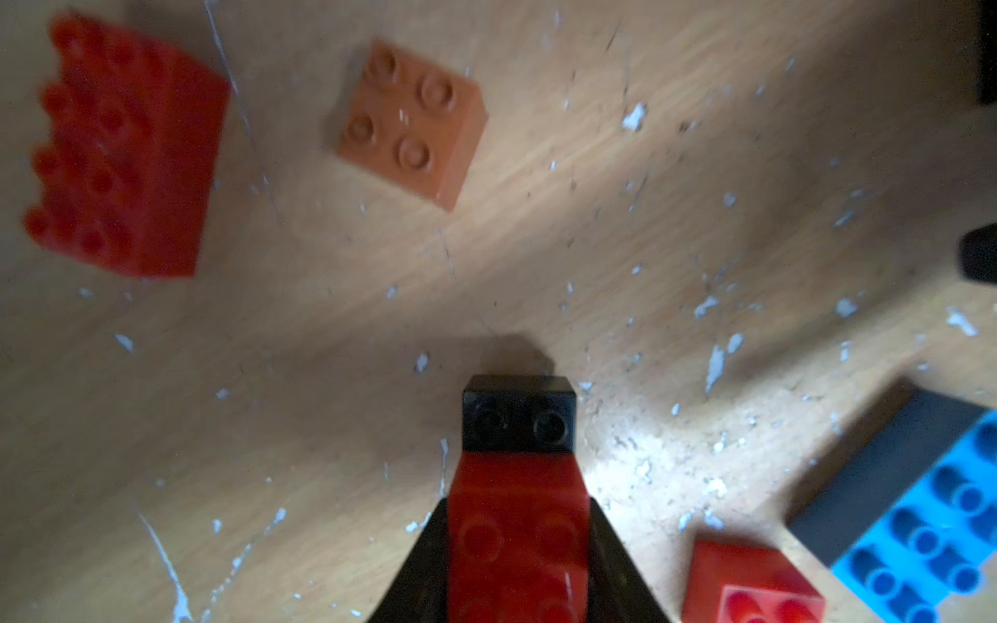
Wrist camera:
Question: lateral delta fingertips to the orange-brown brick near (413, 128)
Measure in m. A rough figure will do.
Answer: Left by 0.03 m.

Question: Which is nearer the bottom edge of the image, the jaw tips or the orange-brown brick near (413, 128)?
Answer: The jaw tips.

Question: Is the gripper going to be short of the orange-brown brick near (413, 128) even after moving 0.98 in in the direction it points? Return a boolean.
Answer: True

